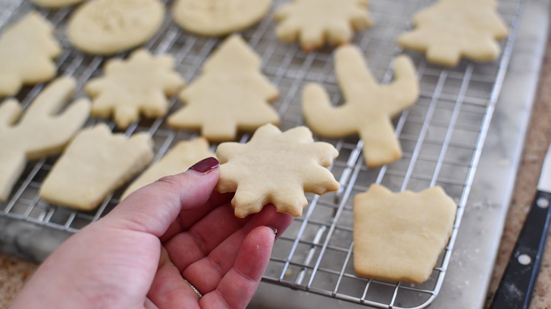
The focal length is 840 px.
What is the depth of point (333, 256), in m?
0.497
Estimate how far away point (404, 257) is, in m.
0.465
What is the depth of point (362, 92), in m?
0.574
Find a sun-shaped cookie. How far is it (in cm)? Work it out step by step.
Position in the image: (275, 170)
Opposite edges: (220, 177), (337, 155)
Size in the image = sqrt((337 - 220)^2 + (177 - 155)^2) = 119 px
Real size ≈ 6.5 cm
Depth = focal length * real size / size in the image = 840 * 6.5 / 119 = 45.9 cm
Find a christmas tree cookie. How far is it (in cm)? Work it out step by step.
Position in the image: (227, 95)
Opposite edges: (197, 128), (259, 57)
Size in the image = sqrt((259 - 197)^2 + (128 - 57)^2) = 94 px
Real size ≈ 6.6 cm
Depth = focal length * real size / size in the image = 840 * 6.6 / 94 = 59.0 cm
